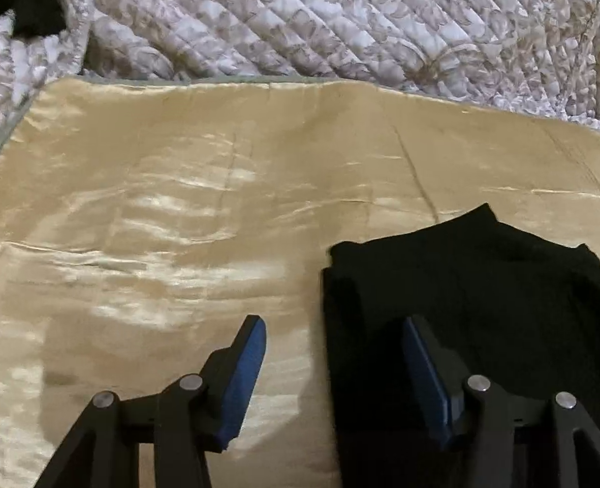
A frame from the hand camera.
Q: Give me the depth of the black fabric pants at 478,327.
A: 130 mm
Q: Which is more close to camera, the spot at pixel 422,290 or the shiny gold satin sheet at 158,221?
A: the spot at pixel 422,290
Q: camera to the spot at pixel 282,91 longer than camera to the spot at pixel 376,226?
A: yes
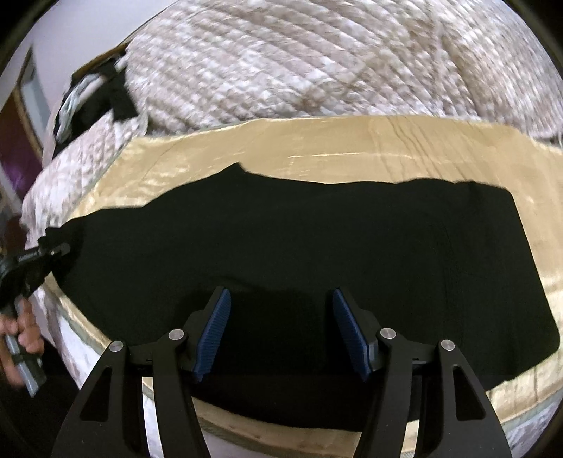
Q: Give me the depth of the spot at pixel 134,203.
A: 309 mm
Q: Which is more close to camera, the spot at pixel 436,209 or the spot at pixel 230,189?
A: the spot at pixel 436,209
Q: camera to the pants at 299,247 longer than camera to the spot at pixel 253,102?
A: no
